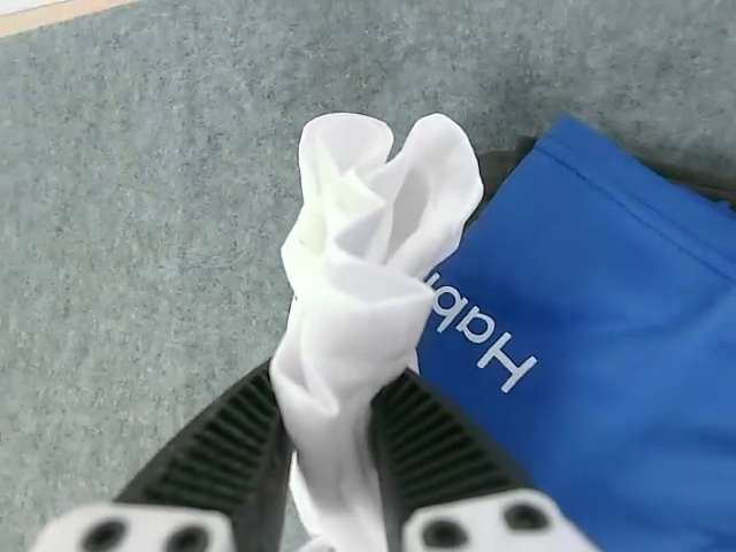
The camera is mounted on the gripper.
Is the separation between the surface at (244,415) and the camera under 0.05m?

No

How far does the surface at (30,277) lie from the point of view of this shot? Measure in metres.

It's 0.39m away.

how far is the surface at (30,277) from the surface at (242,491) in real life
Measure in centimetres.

About 38cm, straight-line.

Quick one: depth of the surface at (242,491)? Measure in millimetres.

Estimated at 83mm.

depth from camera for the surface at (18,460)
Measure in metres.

The camera is 0.41m from the surface at (18,460).

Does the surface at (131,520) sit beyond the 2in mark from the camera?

Yes

